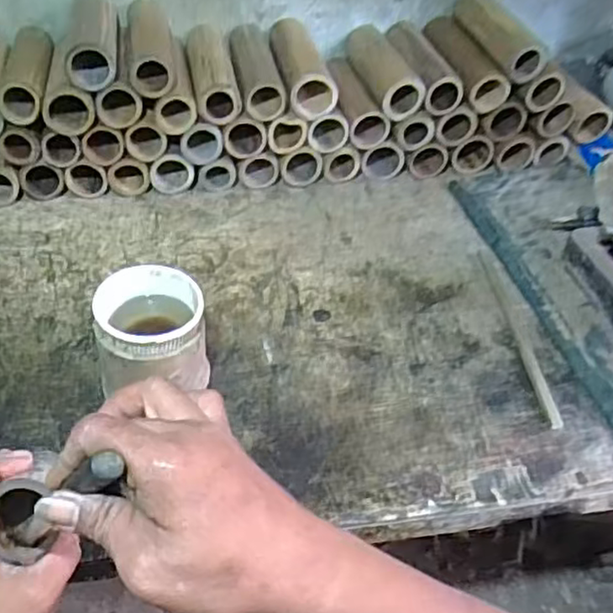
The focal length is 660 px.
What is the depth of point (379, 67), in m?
0.860
